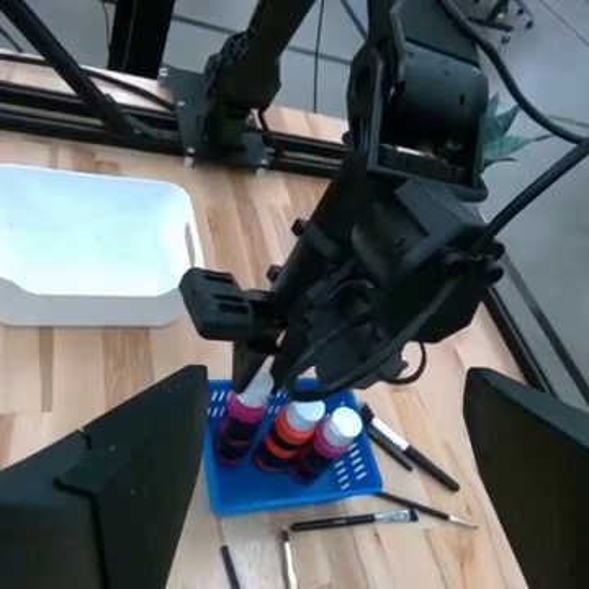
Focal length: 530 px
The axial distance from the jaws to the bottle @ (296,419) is 27.2 cm.
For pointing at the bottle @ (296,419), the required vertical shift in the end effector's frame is down.
